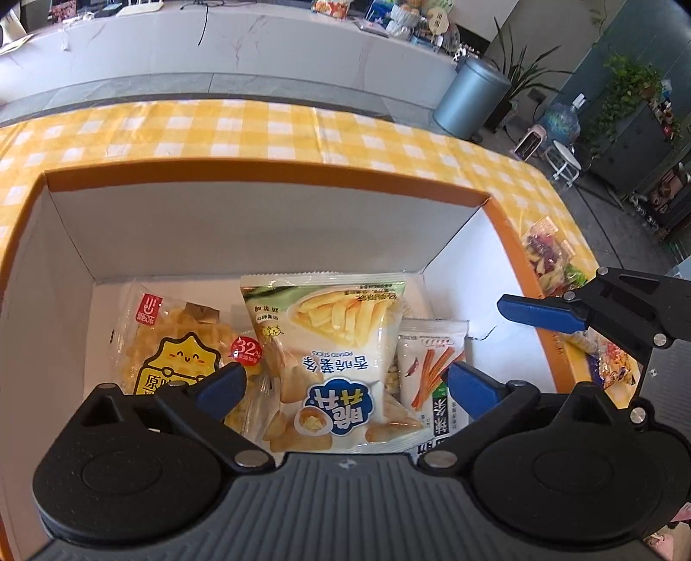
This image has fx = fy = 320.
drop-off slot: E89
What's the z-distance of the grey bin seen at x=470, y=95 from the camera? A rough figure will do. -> 120 cm from the camera.
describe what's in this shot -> A black gripper with blue pads is over an open white box with orange-brown edges holding a few packaged snacks, on a table with a checked cloth.
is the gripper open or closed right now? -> It's open.
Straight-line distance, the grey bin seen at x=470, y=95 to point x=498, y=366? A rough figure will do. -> roughly 143 cm
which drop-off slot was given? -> The drop-off slot is E89.
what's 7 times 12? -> 7 times 12 is 84.
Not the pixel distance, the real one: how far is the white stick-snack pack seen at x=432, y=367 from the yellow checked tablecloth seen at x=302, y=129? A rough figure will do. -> Around 31 cm, point to point.
